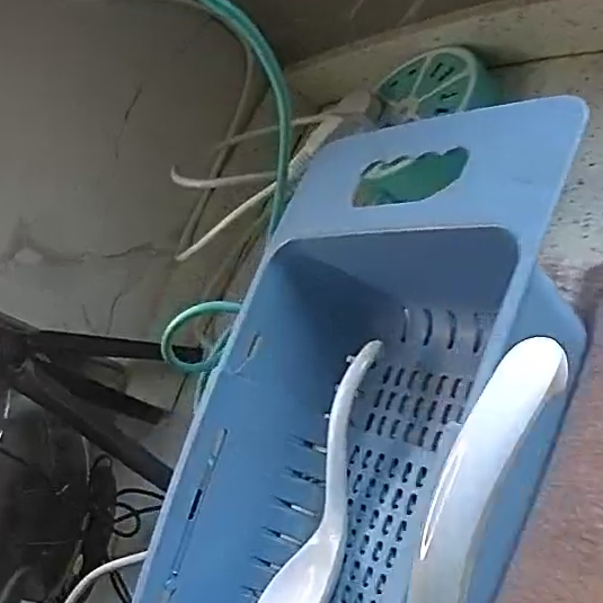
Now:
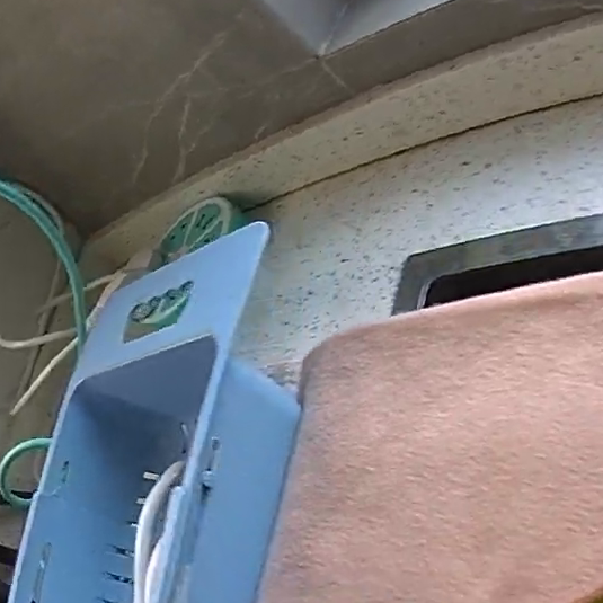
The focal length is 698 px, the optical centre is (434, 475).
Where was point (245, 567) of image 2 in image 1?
[503, 520]
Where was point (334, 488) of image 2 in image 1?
out of view
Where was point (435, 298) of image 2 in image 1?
out of view
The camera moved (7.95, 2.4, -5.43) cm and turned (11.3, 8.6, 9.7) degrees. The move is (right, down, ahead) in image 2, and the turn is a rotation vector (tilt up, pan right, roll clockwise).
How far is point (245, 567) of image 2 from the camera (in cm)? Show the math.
In image 1: (503, 520)
Lens distortion: too large to triangulate
Depth ≈ 30.5 cm
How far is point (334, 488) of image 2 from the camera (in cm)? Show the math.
In image 1: out of view, so can't triangulate
Depth ≈ 29.2 cm
